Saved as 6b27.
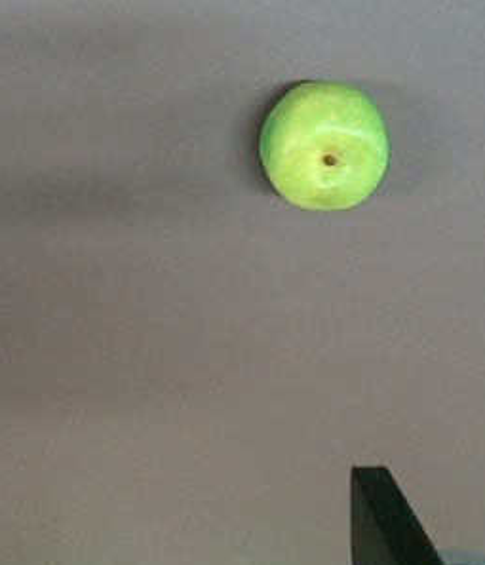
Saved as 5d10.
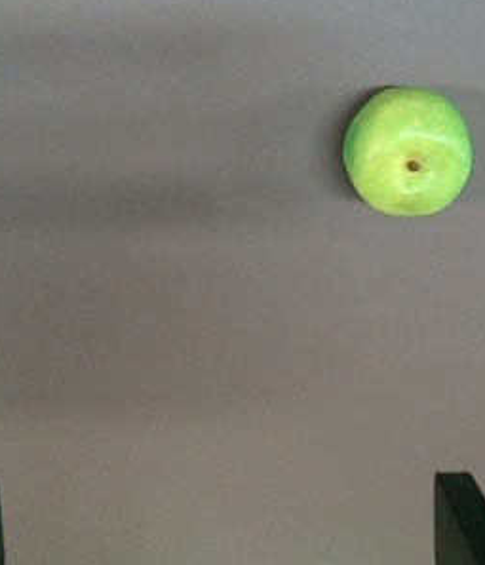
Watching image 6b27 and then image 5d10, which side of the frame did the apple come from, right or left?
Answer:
left
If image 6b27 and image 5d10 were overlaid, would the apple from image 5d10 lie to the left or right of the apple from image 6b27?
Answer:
right
